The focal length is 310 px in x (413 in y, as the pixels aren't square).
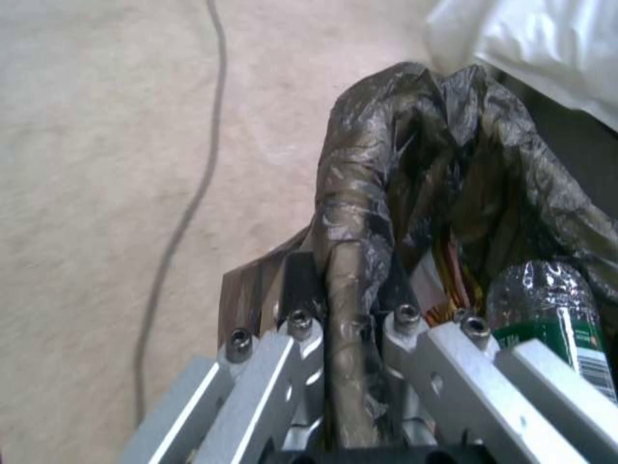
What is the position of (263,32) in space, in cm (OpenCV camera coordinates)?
(-11.5, -39.4, 82.0)

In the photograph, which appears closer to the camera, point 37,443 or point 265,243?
point 37,443

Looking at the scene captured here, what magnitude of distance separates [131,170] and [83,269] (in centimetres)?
15.2

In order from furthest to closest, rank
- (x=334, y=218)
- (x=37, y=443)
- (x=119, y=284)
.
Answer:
(x=119, y=284), (x=37, y=443), (x=334, y=218)

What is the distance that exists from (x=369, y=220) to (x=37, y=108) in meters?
0.673

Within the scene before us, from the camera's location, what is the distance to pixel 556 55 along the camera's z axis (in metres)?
0.606

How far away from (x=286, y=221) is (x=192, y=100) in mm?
298

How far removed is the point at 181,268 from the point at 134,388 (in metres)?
0.147

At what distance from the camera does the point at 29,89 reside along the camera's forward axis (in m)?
0.565

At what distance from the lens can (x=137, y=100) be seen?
0.621 metres

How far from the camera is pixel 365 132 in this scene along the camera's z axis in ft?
0.501

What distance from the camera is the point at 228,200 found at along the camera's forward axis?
22.46 inches

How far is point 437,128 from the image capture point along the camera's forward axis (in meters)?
0.172

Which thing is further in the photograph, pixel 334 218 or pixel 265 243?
pixel 265 243

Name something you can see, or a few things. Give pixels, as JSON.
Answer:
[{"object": "clear green-labelled bottle", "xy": [557, 323]}]

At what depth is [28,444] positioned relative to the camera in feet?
1.228

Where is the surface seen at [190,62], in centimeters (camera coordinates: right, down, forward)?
(-26.3, -29.0, 70.7)

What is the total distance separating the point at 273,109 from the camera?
69.4 cm
